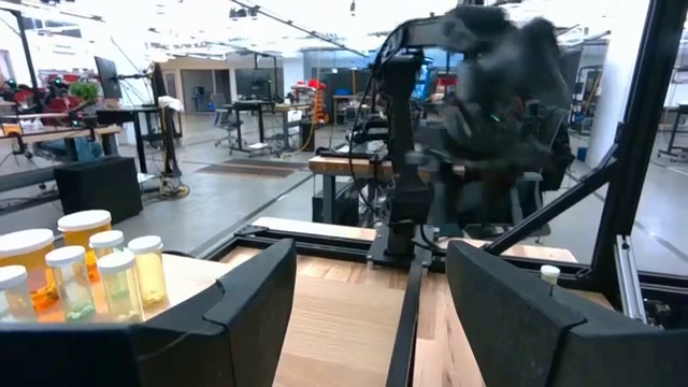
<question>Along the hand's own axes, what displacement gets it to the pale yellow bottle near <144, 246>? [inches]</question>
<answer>left 7.5 in / down 3.6 in / forward 6.9 in</answer>
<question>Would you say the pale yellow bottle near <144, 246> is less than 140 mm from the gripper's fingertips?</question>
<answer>nope</answer>
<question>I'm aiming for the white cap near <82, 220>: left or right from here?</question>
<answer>left</answer>
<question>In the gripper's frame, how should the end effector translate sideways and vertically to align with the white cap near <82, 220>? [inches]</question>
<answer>left 11.1 in / down 3.5 in</answer>
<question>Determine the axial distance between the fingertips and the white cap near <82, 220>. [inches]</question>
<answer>8.9 in</answer>
